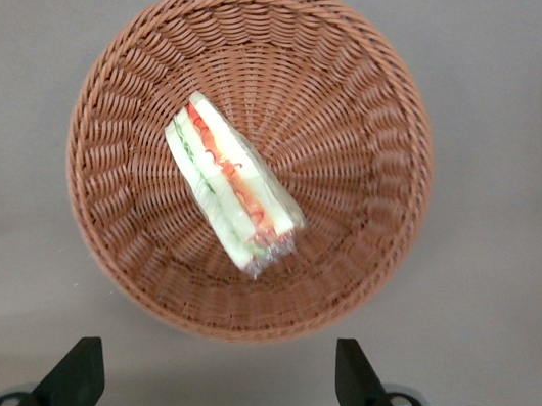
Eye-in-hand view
Question: What's the forward offset of the basket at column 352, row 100 from the fingertips along the tool axis (cm)? Digits only.
Answer: 20.2

Question: What's the forward offset of the sandwich from the fingertips along the tool axis (cm)? Digits only.
Answer: 11.8

Question: to point at the basket how must the gripper move in left right and up down
Measure in cm.
Answer: 10.0 right / 12.1 up

